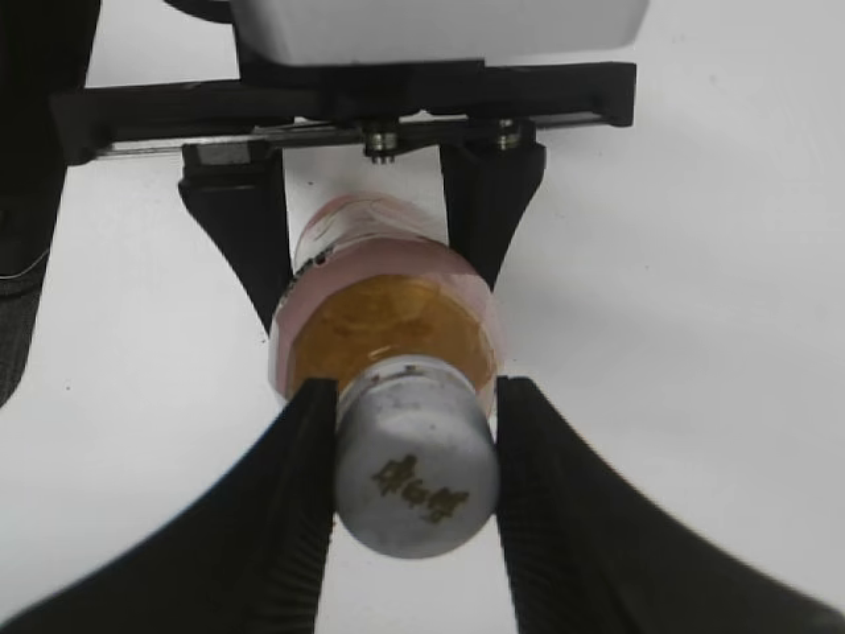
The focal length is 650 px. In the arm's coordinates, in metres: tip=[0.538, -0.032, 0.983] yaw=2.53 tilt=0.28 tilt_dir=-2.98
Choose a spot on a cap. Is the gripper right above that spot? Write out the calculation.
Cap: pixel (419, 477)
Where the gripper would land: (419, 428)
Error right in the picture ≈ -0.004 m
Error up in the picture ≈ 0.000 m
Picture right, in the arm's axes = (cos(yaw), sin(yaw)) = (cos(2.53), sin(2.53)) = (-0.819, 0.574)
Picture up, in the arm's axes = (-sin(yaw), cos(yaw)) = (-0.574, -0.819)
Move = error right × picture right + error up × picture up = -0.004 × (-0.819, 0.574) + 0.000 × (-0.574, -0.819) = (0.003, -0.002) m
Target = tip + move = (0.538, -0.032) + (0.003, -0.002) = (0.541, -0.034) m
Length of the move = √(0.003² + (-0.002)²) = 0.004 m
Lined up (within 0.02 m)? 0.004 < 0.02, so yes
